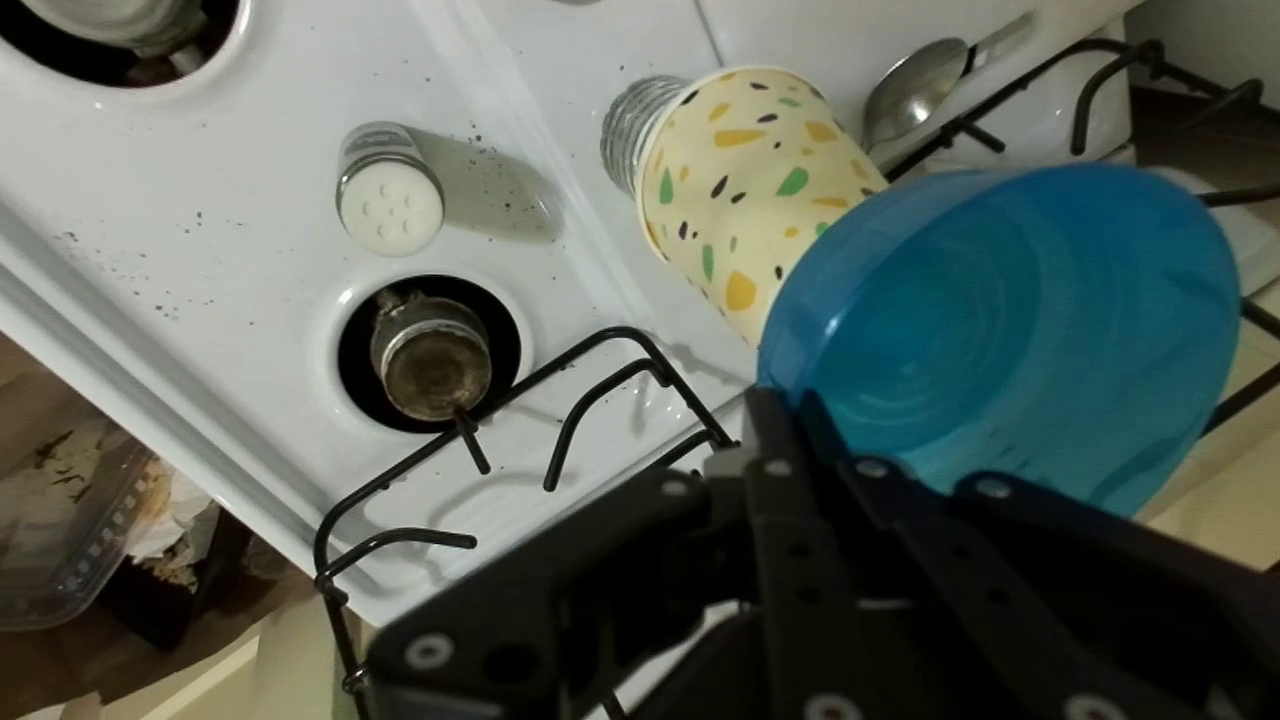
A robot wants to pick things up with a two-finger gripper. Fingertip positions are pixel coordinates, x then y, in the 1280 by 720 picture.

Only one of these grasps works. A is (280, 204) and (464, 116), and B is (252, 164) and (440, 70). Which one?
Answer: A

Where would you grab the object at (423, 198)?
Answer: [[310, 199], [460, 180]]

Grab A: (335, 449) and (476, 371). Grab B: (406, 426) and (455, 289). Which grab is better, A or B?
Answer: B

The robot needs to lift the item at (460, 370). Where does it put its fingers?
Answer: [[365, 408], [505, 328]]

